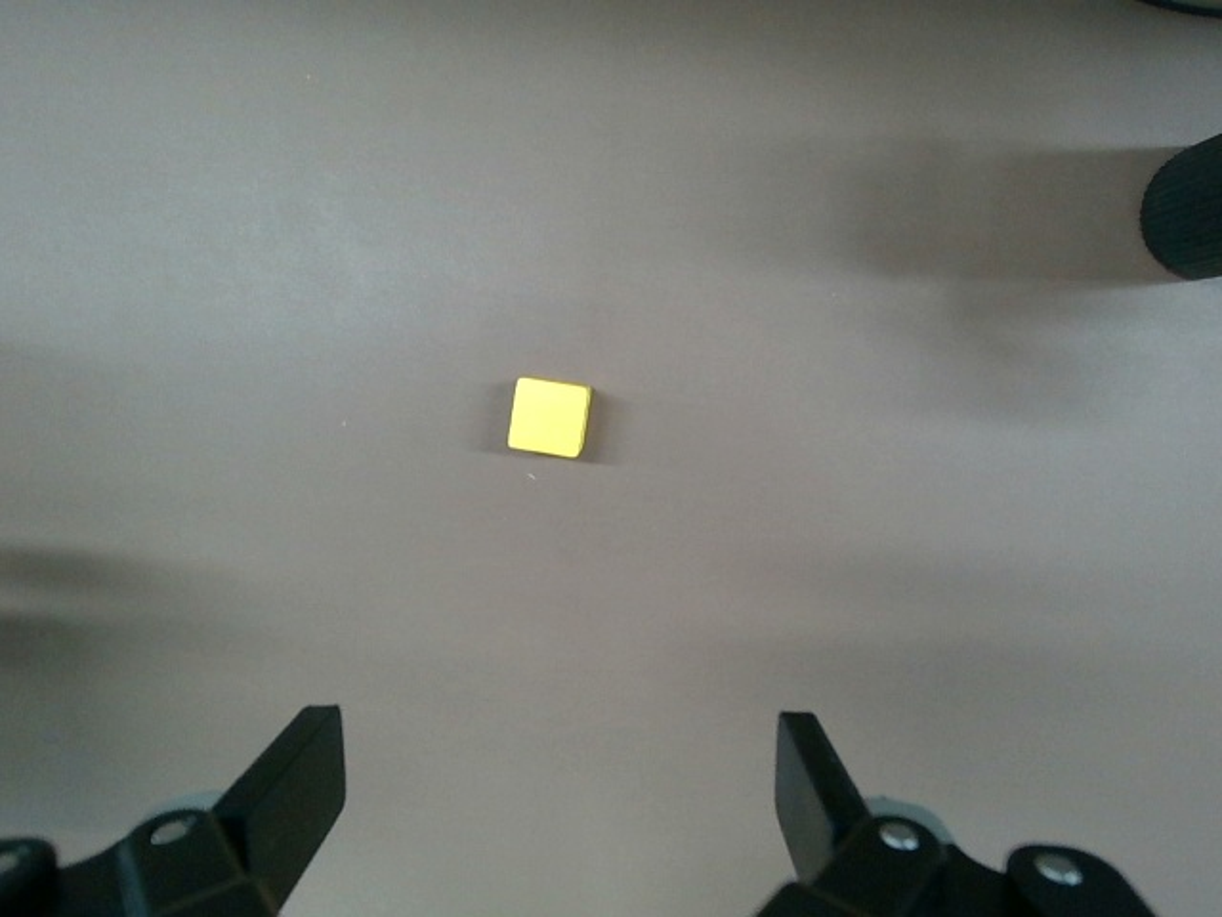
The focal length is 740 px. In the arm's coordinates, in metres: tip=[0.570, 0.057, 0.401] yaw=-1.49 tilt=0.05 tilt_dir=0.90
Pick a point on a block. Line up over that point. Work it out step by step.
Block: pixel (550, 419)
Spot straight below the gripper: (614, 494)
Gap right in the image ≈ -0.042 m
Gap up in the image ≈ 0.060 m
Image right, in the arm's axes = (cos(yaw), sin(yaw)) = (cos(-1.49), sin(-1.49)) = (0.081, -0.997)
Image up, in the arm's axes = (-sin(yaw), cos(yaw)) = (0.997, 0.081)
Move = gap right × image right + gap up × image up = -0.042 × (0.081, -0.997) + 0.060 × (0.997, 0.081) = (0.056, 0.047) m
Goal = tip + move = (0.570, 0.057) + (0.056, 0.047) = (0.626, 0.104) m
Distance to move = √(0.056² + 0.047²) = 0.073 m
Lined up before moving (within 0.02 m)? 0.073 ≥ 0.02, so no
